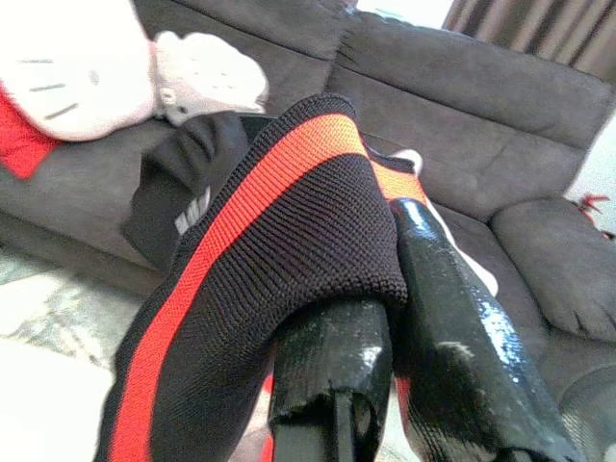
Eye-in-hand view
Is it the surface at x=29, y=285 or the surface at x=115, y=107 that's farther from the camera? surface at x=29, y=285
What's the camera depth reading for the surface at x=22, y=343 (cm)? 94.5
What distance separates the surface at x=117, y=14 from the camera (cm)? 94.3
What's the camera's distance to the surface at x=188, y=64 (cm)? 102.0
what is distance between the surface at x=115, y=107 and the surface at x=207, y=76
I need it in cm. 24.9
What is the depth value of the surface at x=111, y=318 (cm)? 108.4
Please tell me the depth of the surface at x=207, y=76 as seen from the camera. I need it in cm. 102.3
